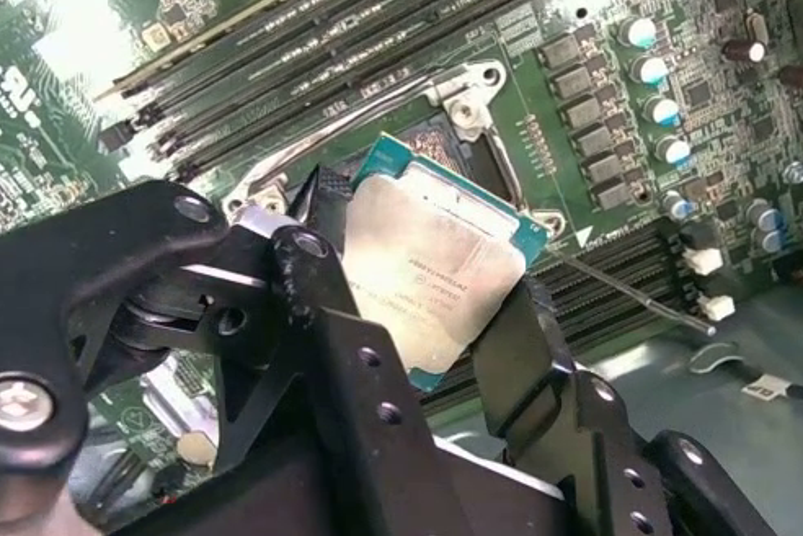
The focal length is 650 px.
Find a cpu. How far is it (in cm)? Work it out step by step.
Location: (434, 270)
Opposite edges: (348, 204), (492, 317)
Span in pixels = √((492 - 348)² + (317 - 204)²) = 183 px
True span ≈ 4.2 cm
Distance = focal length × true span / span in pixels = 650 × 4.2 / 183 = 14.9 cm
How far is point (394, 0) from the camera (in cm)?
19.3
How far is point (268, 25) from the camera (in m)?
0.195
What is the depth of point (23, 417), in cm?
6.1
